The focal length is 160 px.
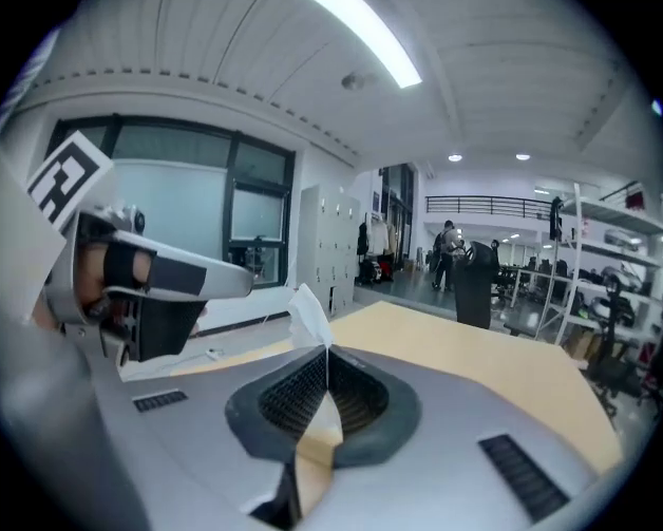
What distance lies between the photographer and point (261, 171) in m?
2.058

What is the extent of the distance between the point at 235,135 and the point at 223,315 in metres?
2.358

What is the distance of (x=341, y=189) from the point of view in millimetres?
2182

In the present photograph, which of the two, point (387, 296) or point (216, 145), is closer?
point (216, 145)

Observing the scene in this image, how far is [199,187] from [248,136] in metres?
0.977

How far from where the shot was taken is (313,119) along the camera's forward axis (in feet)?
5.820

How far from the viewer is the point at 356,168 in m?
2.836

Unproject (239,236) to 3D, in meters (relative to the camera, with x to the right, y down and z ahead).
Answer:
(-1.249, -0.387, 1.967)

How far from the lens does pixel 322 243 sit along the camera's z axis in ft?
6.656

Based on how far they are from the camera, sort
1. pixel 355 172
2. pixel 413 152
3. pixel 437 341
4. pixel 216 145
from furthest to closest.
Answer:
pixel 355 172 → pixel 413 152 → pixel 216 145 → pixel 437 341

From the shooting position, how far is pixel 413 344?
49.5cm

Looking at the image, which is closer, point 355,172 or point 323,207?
point 323,207

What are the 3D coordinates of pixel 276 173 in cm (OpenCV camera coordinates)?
(-87.0, -144.7, 223.5)

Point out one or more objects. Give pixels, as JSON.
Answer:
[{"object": "tissue", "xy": [308, 318]}]

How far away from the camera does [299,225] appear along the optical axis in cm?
218.0

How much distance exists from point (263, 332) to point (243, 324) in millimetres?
299

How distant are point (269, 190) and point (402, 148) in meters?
2.222

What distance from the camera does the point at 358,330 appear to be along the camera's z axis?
0.579m
